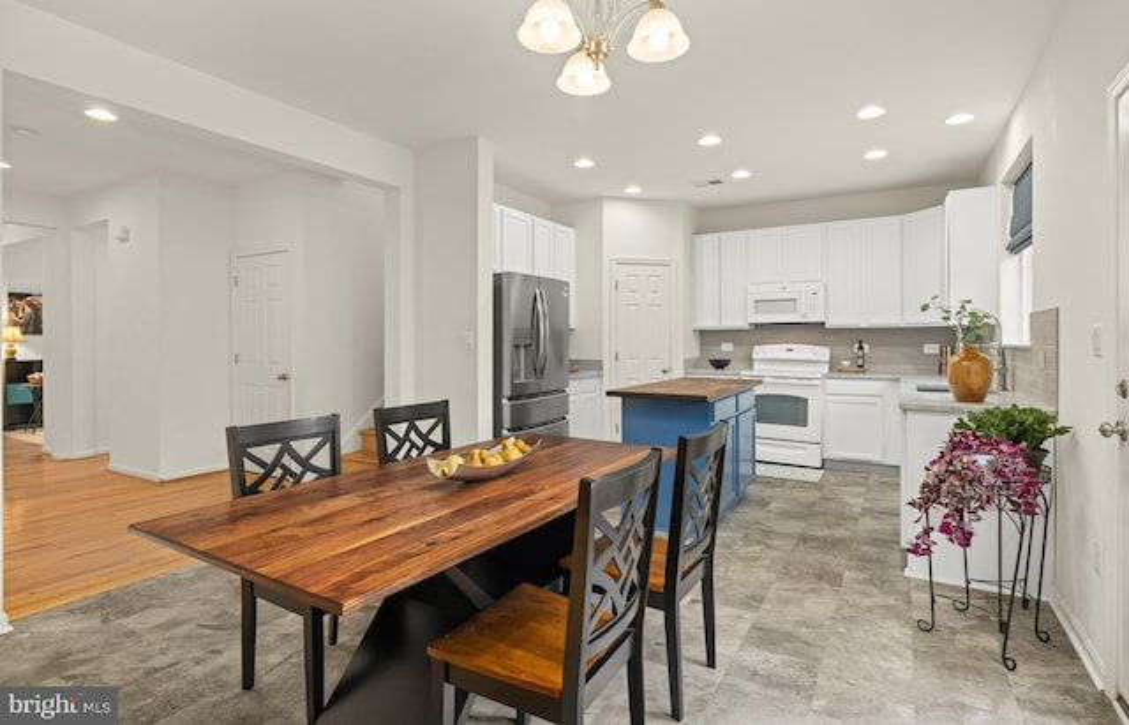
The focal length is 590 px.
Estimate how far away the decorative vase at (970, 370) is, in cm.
306.6
